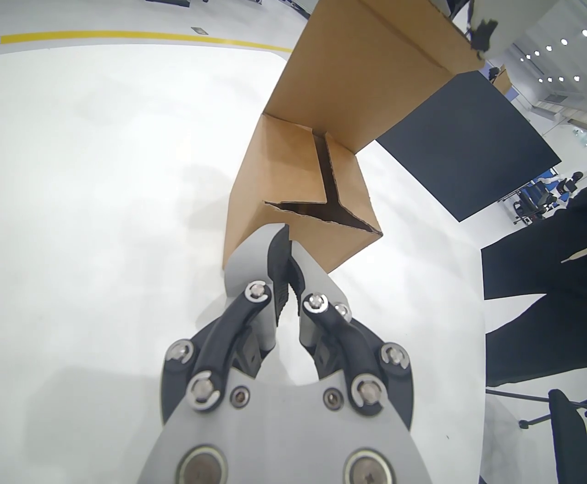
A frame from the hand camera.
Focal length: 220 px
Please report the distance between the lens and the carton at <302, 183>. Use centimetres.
About 12.1 centimetres.
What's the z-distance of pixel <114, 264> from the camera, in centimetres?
About 13.4 centimetres.
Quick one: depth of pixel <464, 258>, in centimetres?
About 36.2 centimetres.
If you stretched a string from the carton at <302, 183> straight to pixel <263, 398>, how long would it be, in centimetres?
About 10.0 centimetres.
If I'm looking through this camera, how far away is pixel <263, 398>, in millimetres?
About 58 millimetres.
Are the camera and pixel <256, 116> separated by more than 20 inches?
No.
